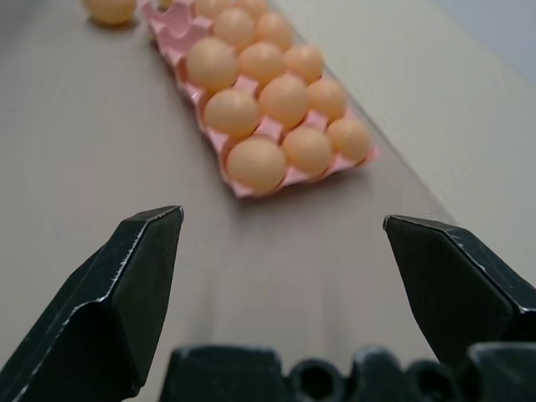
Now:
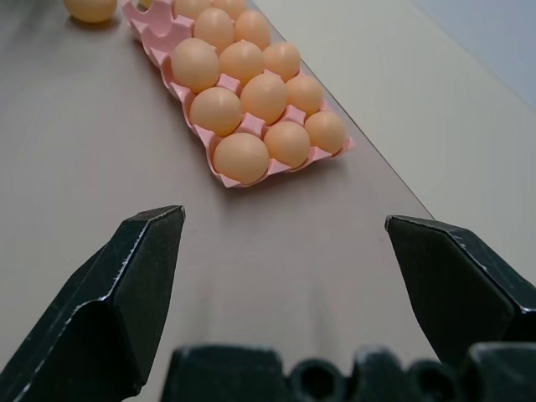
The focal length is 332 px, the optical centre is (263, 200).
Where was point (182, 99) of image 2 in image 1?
[197, 100]
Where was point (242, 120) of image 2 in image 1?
[259, 123]
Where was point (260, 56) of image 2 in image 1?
[280, 58]
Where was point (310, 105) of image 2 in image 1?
[332, 110]
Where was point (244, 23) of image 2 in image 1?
[265, 23]
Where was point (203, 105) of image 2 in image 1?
[218, 107]
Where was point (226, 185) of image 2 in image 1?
[238, 194]
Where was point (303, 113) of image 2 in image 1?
[325, 118]
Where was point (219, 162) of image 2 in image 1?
[233, 169]
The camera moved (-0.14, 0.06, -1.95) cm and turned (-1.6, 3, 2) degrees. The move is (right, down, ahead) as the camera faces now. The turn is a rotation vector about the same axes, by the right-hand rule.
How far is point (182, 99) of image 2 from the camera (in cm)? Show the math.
In image 1: (197, 100)
Lens distortion: small
With the camera's turn undone = (197, 100) rotated by (1.6, -3, -2) degrees = (174, 91)
Disparity in x = 174 - 182 = -8 px, too small to triangulate
Depth by eye ≈ 26.5 cm
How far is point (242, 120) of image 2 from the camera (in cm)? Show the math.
In image 1: (259, 123)
Lens distortion: small
With the camera's turn undone = (259, 123) rotated by (1.6, -3, -2) degrees = (239, 113)
Disparity in y = 113 - 120 = -7 px, too small to triangulate
Depth by eye ≈ 27.0 cm
